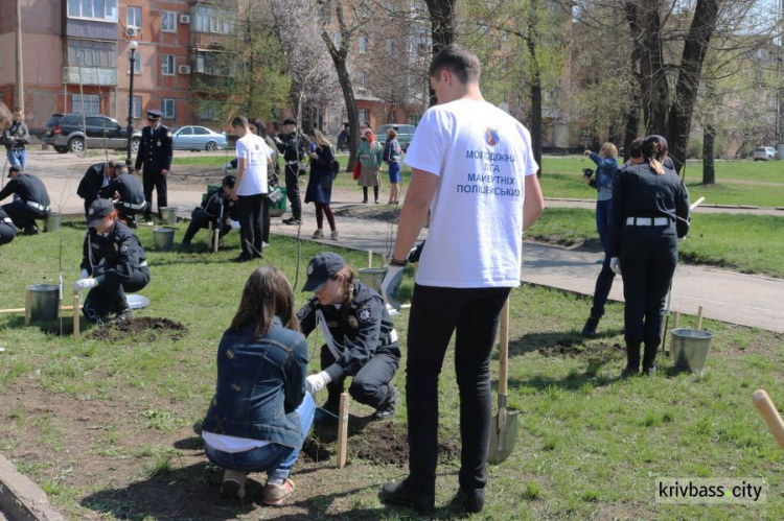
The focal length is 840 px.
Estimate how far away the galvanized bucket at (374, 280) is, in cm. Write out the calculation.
Edges: (357, 271), (387, 271)
Actual size ~ 30.7 cm
Apparent size = 387 - 357 = 30 px
Depth = focal length * actual size / apparent size = 840 * 30.7 / 30 = 859.6 cm
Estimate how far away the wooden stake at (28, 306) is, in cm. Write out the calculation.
Edges: (28, 288), (27, 325)
Actual size ~ 34.2 cm
Apparent size = sqrt((28 - 27)**2 + (325 - 288)**2) = 37 px
Depth = focal length * actual size / apparent size = 840 * 34.2 / 37 = 776.4 cm
